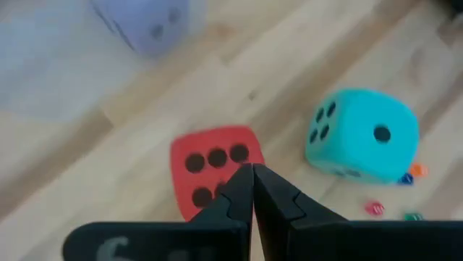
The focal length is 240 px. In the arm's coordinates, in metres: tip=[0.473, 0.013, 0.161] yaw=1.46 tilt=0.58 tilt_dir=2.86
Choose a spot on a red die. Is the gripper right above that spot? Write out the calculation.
Red die: at (210, 170)
Spot straight below the gripper: (225, 180)
Gap right in the image ≈ -0.020 m
Gap up in the image ≈ 0.006 m
Image right, in the arm's axes = (cos(yaw), sin(yaw)) = (cos(1.46), sin(1.46)) = (0.111, 0.994)
Image up, in the arm's axes = (-sin(yaw), cos(yaw)) = (-0.994, 0.111)
Move = gap right * image right + gap up * image up = -0.020 * (0.111, 0.994) + 0.006 * (-0.994, 0.111) = (-0.008, -0.019) m
New position = tip + move = (0.473, 0.013) + (-0.008, -0.019) = (0.465, -0.006) m
Length of the move = sqrt((-0.008)^2 + (-0.019)^2) = 0.021 m
Lined up (within 0.02 m)? 0.021 >= 0.02, so no
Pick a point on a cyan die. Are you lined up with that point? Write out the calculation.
Cyan die: at (362, 134)
Spot straight below the gripper: (225, 180)
Gap right in the image ≈ 0.118 m
Gap up in the image ≈ 0.039 m
Image right, in the arm's axes = (cos(yaw), sin(yaw)) = (cos(1.46), sin(1.46)) = (0.111, 0.994)
Image up, in the arm's axes = (-sin(yaw), cos(yaw)) = (-0.994, 0.111)
Move = gap right * image right + gap up * image up = 0.118 * (0.111, 0.994) + 0.039 * (-0.994, 0.111) = (-0.026, 0.122) m
New position = tip + move = (0.473, 0.013) + (-0.026, 0.122) = (0.447, 0.135) m
Length of the move = sqrt((-0.026)^2 + 0.122^2) = 0.125 m
Lined up (within 0.02 m)? 0.125 >= 0.02, so no
